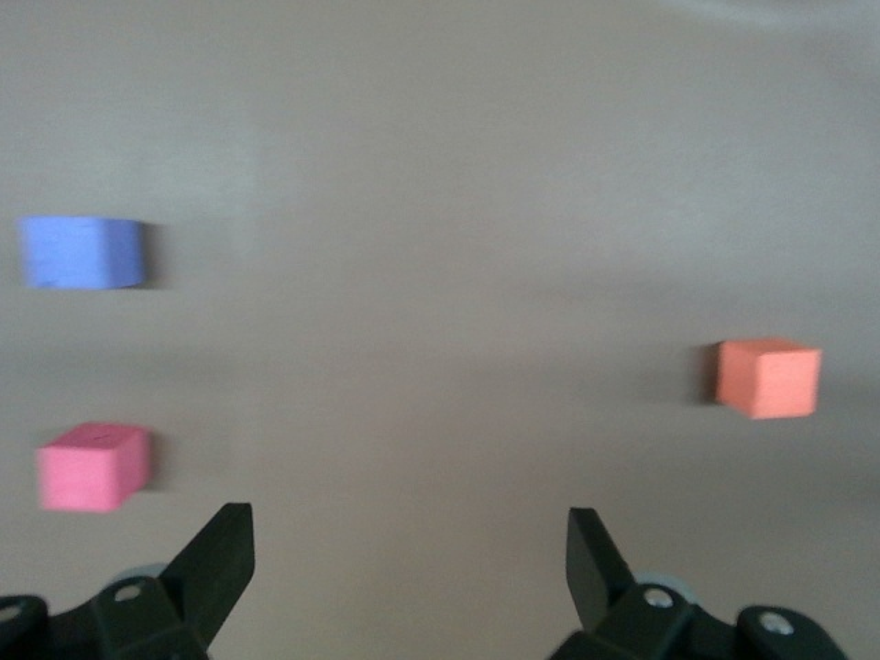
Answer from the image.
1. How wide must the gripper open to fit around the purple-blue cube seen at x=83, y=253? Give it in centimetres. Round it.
Approx. 6 cm
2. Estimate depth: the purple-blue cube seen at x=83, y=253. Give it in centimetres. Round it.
Approx. 43 cm
